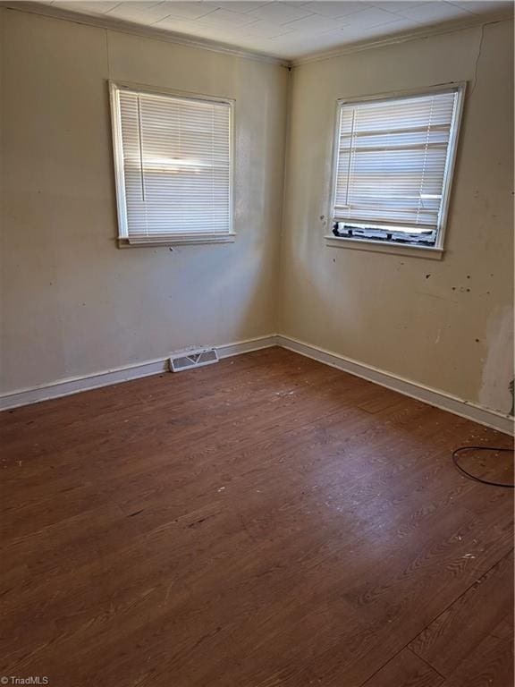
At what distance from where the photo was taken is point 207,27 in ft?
10.2

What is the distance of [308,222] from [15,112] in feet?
7.81

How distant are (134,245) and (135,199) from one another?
34 centimetres

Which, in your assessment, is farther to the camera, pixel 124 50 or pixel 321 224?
pixel 321 224

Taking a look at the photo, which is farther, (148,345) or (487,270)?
(148,345)

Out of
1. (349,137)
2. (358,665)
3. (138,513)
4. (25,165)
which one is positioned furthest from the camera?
(349,137)

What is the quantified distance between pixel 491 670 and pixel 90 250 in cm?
320

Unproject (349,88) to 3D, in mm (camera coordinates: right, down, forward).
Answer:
(709, -1974, 3611)

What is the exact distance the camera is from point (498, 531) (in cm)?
222

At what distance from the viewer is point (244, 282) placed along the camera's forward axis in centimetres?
433

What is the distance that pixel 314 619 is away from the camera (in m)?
1.75

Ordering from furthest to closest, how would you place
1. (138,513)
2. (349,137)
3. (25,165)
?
1. (349,137)
2. (25,165)
3. (138,513)

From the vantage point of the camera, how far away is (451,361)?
10.9 ft

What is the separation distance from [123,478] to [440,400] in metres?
2.28

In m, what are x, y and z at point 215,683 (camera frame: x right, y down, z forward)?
(-0.13, 1.10, 1.51)

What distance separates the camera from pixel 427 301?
339 cm

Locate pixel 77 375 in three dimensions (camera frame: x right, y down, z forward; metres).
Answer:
(-1.36, 0.24, 3.52)

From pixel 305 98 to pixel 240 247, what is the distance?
1364 mm

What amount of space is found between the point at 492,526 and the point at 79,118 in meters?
3.42

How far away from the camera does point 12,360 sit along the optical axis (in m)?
3.20

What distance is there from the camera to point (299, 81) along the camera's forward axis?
13.2 ft

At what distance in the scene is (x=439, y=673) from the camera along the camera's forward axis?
1.56 metres

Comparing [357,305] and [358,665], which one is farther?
[357,305]
